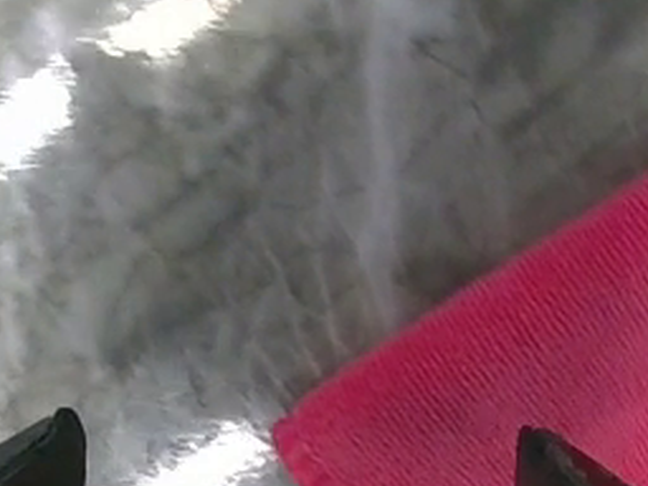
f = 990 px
Query: Need depth of the spot at pixel <105, 305> from the camera. Use metres. Round it.
Result: 0.16
Query: Range to the spot at pixel <312, 312>? Use metres. Round it.
Result: 0.16
Query: In this picture, how far from the camera is the spot at pixel <41, 267>? Use metres. Round it.
Result: 0.16
